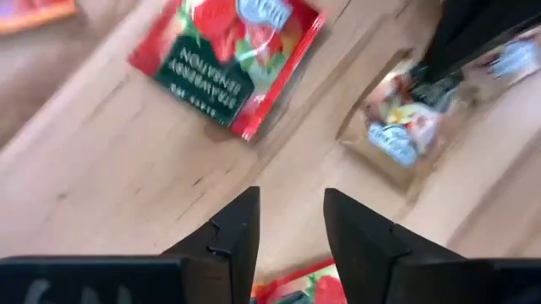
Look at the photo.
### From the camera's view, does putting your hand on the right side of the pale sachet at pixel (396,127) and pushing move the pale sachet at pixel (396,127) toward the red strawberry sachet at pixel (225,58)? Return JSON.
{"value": "yes"}

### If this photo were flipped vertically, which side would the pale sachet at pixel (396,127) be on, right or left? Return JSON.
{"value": "right"}

